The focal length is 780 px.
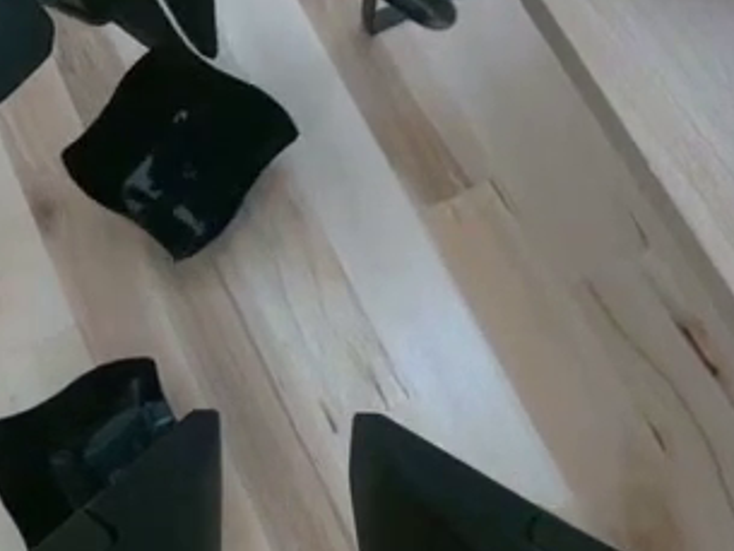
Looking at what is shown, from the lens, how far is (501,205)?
393mm

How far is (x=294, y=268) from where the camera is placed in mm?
381

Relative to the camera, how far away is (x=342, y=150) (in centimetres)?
39.8

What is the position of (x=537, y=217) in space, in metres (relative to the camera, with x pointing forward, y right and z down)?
(0.392, 0.078, -0.027)

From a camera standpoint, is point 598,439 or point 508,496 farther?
point 598,439

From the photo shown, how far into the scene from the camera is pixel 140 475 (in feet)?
0.259

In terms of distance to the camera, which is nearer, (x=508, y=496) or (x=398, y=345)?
(x=508, y=496)

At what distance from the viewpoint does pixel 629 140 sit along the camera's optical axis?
245mm

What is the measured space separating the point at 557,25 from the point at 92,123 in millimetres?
236

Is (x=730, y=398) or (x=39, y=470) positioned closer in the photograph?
(x=39, y=470)

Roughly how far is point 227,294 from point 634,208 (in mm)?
196

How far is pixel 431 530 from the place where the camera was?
77mm

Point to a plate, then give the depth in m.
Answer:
(73, 446), 0.339 m

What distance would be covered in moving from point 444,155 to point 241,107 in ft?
0.335

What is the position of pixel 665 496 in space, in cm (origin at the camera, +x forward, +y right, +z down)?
(36.1, 12.6, 9.7)

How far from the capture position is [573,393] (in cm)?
37.1

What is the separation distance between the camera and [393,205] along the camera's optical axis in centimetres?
39.1

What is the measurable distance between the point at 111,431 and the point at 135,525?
296mm
